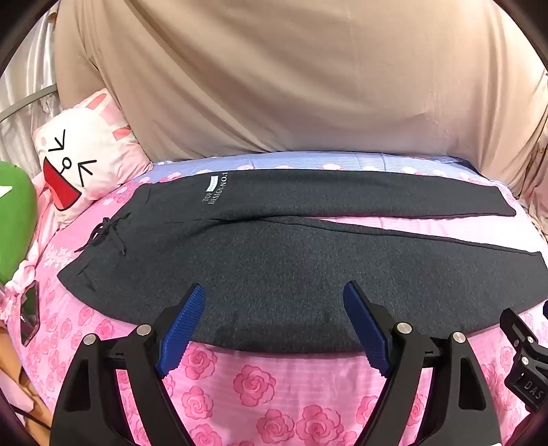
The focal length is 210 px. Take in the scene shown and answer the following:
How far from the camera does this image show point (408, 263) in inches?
8.84

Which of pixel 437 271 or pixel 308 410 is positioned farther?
pixel 437 271

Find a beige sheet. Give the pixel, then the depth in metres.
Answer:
(290, 75), 0.339 metres

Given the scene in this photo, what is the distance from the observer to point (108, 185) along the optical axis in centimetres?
47.0

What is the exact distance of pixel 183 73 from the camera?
0.363 metres

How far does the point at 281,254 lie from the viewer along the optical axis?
0.837 feet

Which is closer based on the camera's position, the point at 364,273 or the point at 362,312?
the point at 362,312

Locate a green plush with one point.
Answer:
(13, 220)

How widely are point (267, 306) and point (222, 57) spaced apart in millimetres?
456

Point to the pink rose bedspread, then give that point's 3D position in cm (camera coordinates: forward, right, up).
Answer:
(253,384), at (14.6, -1.9, -13.4)

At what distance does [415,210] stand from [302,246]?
0.706ft

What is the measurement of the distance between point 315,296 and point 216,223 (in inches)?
6.87

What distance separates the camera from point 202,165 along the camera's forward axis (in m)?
0.532

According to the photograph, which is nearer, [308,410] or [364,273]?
[308,410]

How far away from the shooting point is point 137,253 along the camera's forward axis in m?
0.259

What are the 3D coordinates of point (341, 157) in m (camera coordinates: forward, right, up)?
(0.474, 0.158, 0.173)

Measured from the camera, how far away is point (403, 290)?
7.77 inches

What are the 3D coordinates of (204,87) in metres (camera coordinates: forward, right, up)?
(0.394, -0.167, 0.332)

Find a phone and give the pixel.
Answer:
(28, 319)

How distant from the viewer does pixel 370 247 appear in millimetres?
254

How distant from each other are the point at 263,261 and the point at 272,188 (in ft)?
0.597
